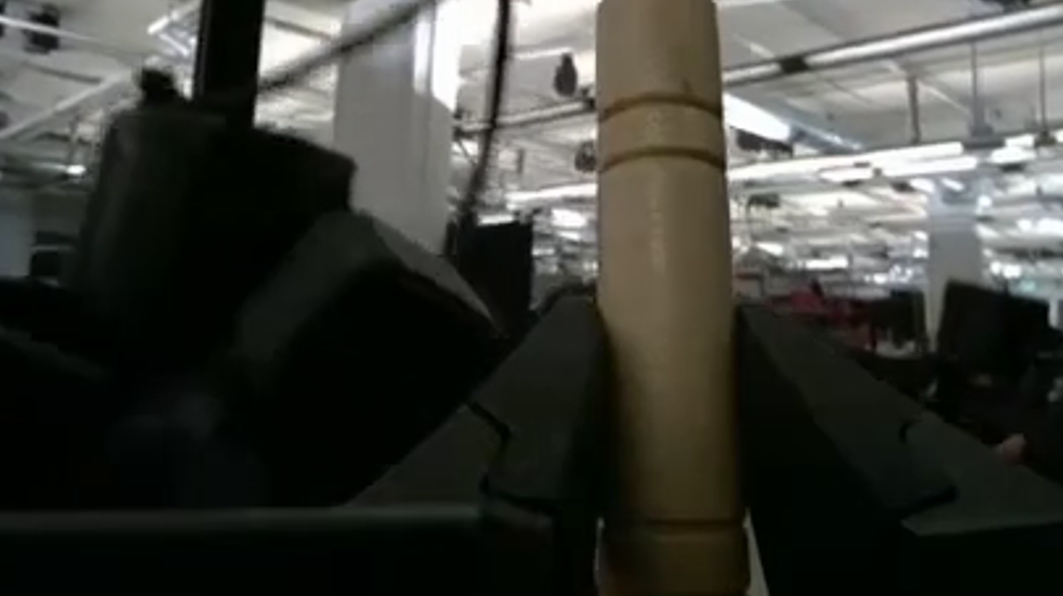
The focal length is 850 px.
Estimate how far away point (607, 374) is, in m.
0.095
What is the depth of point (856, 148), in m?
4.903
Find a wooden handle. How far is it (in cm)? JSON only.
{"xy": [673, 560], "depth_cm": 8.6}
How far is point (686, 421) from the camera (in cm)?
9.0
